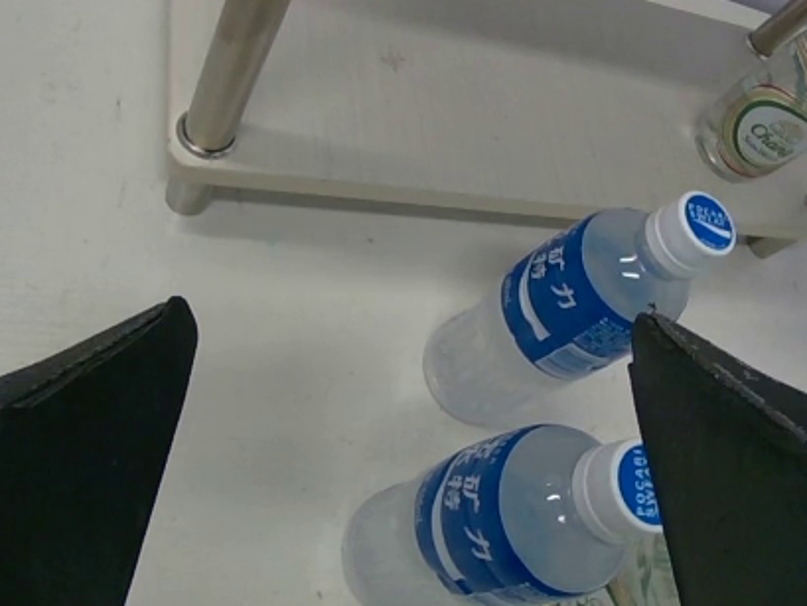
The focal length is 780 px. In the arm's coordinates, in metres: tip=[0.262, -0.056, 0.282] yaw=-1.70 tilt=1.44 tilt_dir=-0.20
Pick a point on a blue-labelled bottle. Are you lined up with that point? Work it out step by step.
Blue-labelled bottle: pixel (527, 518)
Going straight down, the gripper lands at: (178, 540)
Gap right in the picture ≈ 0.091 m
Gap up in the picture ≈ -0.008 m, ignoring height (the point only appears above the landing spot because of the viewpoint)
Picture right, in the arm's axes = (cos(yaw), sin(yaw)) = (cos(-1.70), sin(-1.70)) = (-0.129, -0.992)
Picture up, in the arm's axes = (-sin(yaw), cos(yaw)) = (0.992, -0.129)
Move = gap right * picture right + gap up * picture up = 0.091 * (-0.129, -0.992) + (-0.008) * (0.992, -0.129) = (-0.020, -0.089) m
New position = tip + move = (0.262, -0.056) + (-0.020, -0.089) = (0.242, -0.145) m
Distance to move = sqrt((-0.020)^2 + (-0.089)^2) = 0.091 m
Lined up (within 0.02 m)? 0.091 >= 0.02, so no
